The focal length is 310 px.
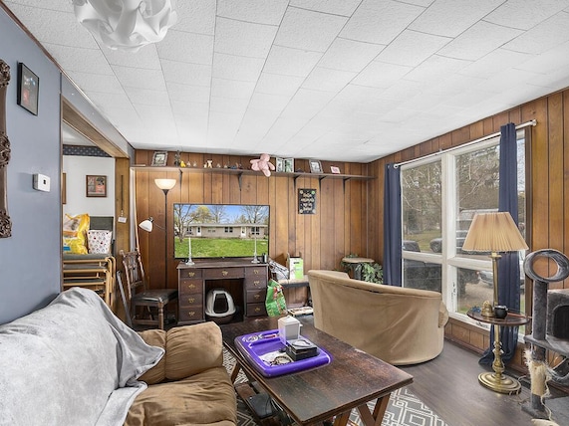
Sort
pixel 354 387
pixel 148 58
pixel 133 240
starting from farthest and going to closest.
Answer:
pixel 133 240 > pixel 148 58 > pixel 354 387

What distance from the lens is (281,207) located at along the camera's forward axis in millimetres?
4872

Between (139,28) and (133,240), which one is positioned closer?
(139,28)

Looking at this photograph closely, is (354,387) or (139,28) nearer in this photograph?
(139,28)

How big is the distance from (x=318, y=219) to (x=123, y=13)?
4.32m

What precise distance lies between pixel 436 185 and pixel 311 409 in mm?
3405

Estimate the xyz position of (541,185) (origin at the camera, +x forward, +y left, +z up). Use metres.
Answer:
(2.60, -2.17, 0.23)

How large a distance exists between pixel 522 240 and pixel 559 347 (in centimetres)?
80

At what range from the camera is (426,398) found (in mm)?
2329

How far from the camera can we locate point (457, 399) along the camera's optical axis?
7.61 ft

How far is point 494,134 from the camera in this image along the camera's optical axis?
2.96m

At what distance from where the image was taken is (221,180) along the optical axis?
4.61 meters

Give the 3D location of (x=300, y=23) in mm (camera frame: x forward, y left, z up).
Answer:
(1637, -85, 1004)

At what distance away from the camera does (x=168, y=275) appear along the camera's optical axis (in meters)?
4.37

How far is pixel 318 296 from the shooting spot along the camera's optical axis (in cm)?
315

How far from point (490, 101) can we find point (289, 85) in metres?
1.77

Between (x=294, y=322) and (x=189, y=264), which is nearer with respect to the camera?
(x=294, y=322)

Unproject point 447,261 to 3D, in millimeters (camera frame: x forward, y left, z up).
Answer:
(3671, -1947, -576)

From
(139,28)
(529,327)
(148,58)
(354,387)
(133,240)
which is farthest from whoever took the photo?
(133,240)

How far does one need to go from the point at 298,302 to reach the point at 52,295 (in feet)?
11.3

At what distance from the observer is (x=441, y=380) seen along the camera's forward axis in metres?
2.59

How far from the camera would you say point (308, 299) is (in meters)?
4.91

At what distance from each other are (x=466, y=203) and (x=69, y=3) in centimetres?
382
